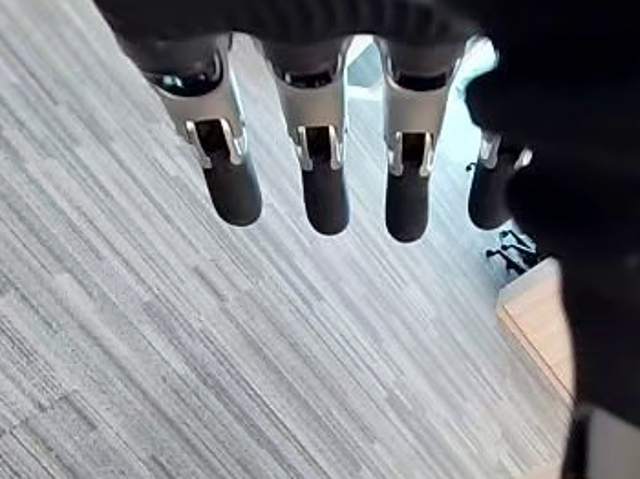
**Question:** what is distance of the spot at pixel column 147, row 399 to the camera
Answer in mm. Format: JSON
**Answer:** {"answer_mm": 944}

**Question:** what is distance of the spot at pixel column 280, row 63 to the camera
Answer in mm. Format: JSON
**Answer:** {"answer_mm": 125}

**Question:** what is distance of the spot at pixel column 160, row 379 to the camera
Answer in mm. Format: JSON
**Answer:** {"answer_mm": 994}

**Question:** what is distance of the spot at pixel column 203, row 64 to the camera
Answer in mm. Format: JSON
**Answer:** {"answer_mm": 117}

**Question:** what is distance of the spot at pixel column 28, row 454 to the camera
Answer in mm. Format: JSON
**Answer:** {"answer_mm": 750}

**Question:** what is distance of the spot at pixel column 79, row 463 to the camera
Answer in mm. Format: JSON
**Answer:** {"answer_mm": 787}

